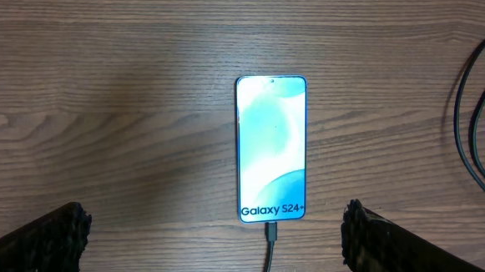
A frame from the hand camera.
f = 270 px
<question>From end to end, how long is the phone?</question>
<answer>157 millimetres.</answer>
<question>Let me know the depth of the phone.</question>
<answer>285 millimetres.</answer>
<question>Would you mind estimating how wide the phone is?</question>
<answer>75 millimetres.</answer>
